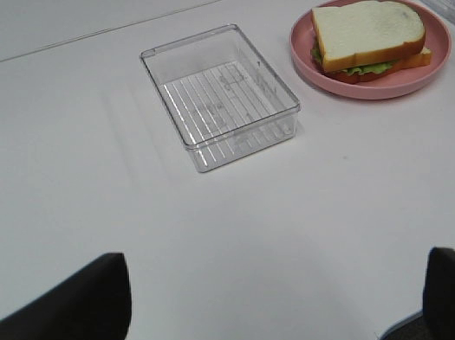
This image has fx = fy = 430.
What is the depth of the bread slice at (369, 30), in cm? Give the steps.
Real size ≈ 13.2 cm
Edges: (318, 40), (421, 21)
Size in pixels = sqrt((421 - 318)^2 + (40 - 21)^2) = 105 px
Depth = focal length * real size / size in pixels = 430 * 13.2 / 105 = 54.1 cm
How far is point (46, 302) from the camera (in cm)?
8.9
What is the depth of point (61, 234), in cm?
42.5
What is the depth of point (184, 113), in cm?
53.3
